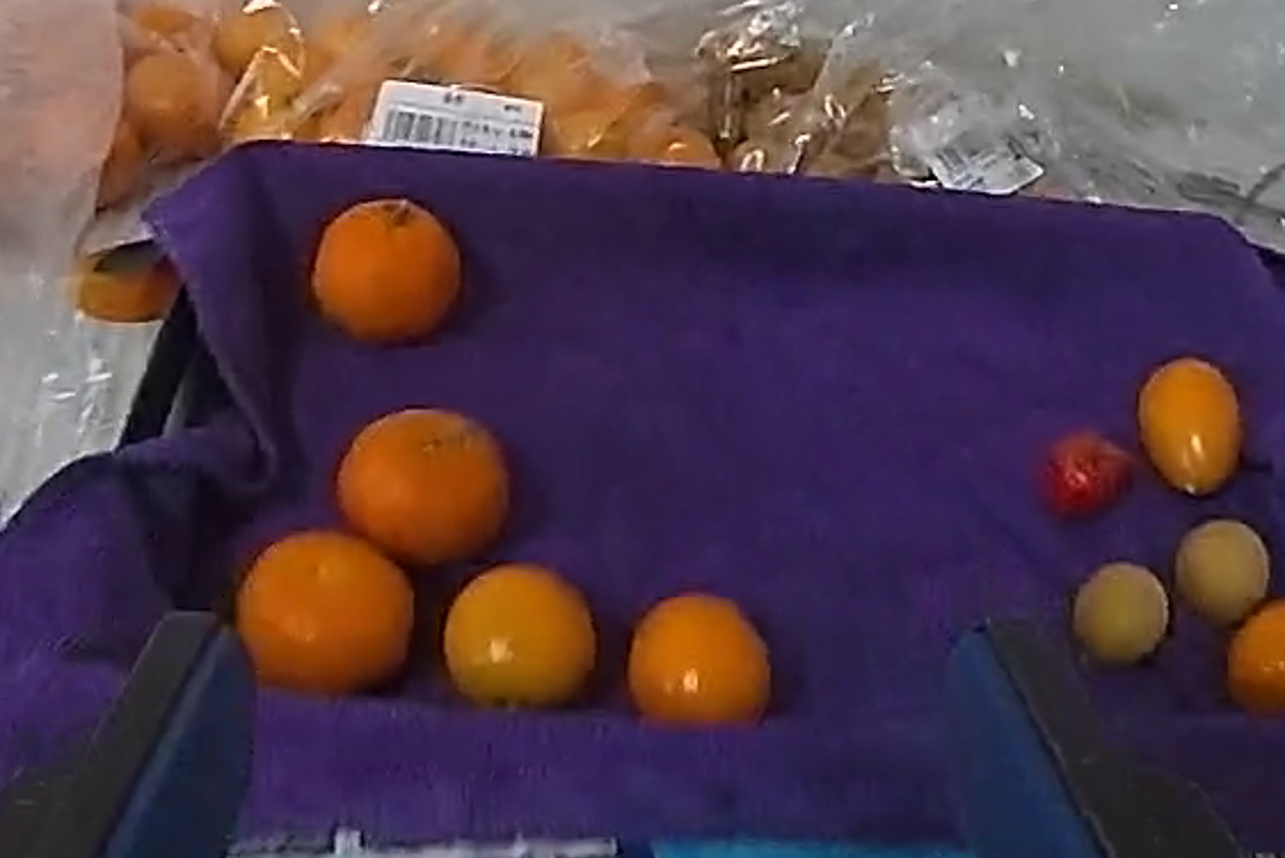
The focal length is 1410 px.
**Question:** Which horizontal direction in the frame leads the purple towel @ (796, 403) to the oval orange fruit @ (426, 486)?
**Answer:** left

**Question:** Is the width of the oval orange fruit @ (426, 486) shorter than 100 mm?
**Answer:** yes

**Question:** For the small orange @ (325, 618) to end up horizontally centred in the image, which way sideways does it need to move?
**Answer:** right

